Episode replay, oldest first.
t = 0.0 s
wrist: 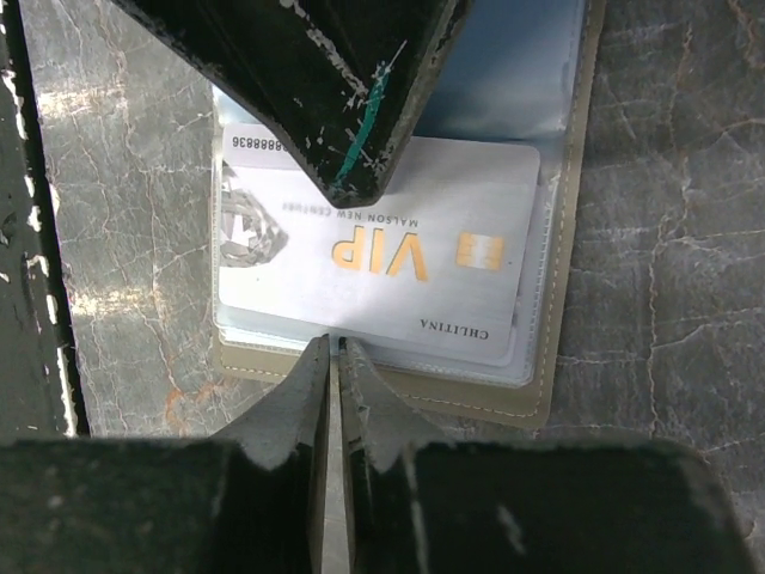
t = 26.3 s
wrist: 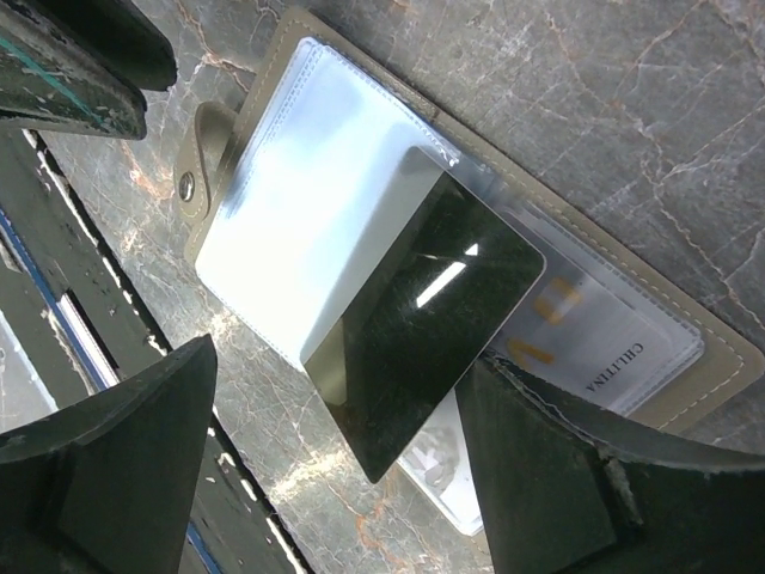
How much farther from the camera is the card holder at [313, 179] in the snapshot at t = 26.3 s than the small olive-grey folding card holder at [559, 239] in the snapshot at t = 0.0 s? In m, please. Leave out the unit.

0.027

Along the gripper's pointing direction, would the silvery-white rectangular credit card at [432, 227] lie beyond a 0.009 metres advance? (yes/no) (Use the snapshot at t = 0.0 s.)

yes

